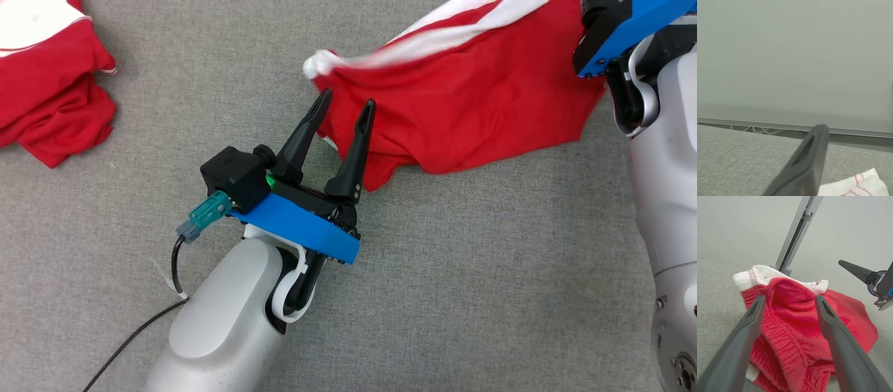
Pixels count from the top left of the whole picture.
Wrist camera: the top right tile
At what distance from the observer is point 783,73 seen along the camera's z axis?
1.811ft

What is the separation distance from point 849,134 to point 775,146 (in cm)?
36.3

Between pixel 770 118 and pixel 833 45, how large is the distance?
285mm

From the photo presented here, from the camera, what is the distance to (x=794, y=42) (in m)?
0.491

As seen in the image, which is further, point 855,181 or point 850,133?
point 850,133

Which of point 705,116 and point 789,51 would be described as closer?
point 789,51

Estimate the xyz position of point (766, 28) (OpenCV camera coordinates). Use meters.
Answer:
(-0.048, -0.124, 0.499)

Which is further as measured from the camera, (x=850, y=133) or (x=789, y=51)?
(x=850, y=133)

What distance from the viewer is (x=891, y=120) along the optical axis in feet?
1.669

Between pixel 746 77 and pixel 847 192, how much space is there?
1.520 ft

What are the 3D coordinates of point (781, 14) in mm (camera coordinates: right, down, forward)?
(-20, -141, 466)

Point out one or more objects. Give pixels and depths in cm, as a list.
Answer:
- pale wall (707, 15): 53.8 cm

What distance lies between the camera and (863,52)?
44.0cm

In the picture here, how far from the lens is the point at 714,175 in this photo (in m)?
0.231

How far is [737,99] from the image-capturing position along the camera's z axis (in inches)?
26.32

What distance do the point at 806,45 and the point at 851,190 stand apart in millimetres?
349

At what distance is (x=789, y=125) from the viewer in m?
0.653

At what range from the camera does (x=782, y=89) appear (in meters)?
0.583
